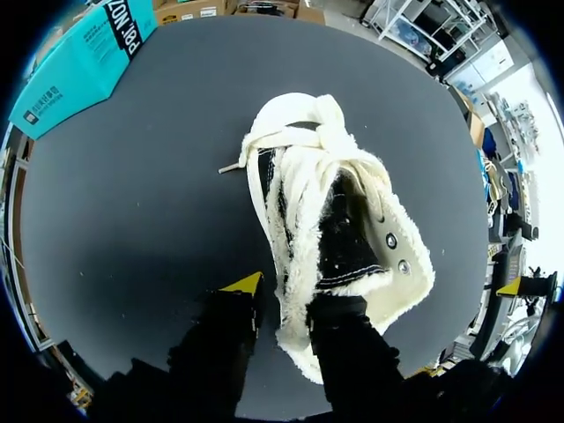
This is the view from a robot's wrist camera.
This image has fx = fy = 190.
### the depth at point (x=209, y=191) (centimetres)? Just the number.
15.9

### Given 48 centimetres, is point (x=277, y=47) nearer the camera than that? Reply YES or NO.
YES

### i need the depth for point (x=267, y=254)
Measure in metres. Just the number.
0.161

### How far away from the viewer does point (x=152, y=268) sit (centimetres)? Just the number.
13.8

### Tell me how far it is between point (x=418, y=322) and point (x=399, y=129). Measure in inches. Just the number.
11.3

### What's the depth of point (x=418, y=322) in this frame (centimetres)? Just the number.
18.0

